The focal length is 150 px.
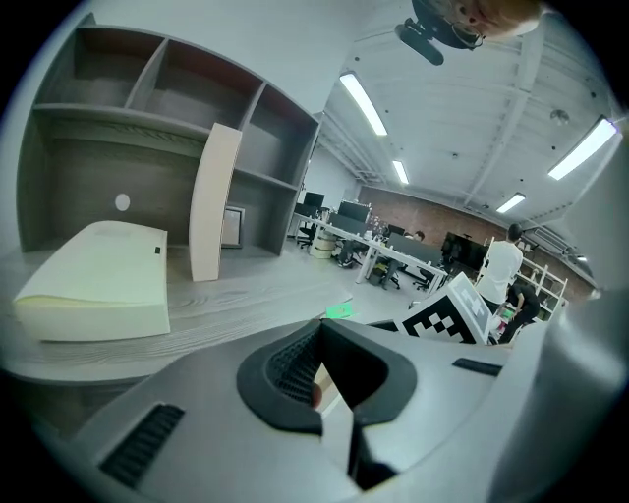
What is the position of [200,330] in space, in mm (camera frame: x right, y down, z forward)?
(-177, 125, 173)

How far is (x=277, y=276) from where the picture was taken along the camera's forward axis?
42.0 centimetres

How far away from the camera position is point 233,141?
0.223 metres

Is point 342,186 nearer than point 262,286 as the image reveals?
No

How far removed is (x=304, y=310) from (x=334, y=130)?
3352 millimetres

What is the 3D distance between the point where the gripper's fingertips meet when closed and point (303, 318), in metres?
0.197

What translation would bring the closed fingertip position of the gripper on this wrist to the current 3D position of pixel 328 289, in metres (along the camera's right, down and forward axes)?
(0.028, 0.072, 0.330)

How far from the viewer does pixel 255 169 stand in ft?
1.625

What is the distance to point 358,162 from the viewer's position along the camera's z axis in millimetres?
3842

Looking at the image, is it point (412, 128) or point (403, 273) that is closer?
point (412, 128)

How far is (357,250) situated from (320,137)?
2782 mm

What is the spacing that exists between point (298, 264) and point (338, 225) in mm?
2267

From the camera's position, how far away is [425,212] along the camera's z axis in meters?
3.847

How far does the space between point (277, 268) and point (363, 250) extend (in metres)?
2.930

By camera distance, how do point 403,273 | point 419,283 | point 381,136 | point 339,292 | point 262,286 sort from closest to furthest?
1. point 262,286
2. point 339,292
3. point 381,136
4. point 419,283
5. point 403,273

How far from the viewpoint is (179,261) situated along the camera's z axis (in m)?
0.304

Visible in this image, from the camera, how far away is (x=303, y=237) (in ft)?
12.536

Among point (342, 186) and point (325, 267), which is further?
point (342, 186)

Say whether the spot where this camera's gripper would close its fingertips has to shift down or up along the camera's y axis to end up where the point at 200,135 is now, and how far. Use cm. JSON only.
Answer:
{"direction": "up", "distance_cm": 34.3}

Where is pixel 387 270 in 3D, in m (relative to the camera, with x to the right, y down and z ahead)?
(1.315, 0.414, 2.578)

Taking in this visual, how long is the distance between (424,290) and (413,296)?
96.7 centimetres

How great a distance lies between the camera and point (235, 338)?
187 mm

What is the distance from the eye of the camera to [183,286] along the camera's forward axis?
0.782ft

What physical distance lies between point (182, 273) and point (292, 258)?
1.285ft

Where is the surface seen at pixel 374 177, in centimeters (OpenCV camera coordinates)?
(191.1, -235.1, 442.1)

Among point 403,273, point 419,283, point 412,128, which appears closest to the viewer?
point 412,128

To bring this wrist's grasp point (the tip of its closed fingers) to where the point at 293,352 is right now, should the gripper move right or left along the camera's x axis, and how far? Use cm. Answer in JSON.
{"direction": "left", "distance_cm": 2.1}
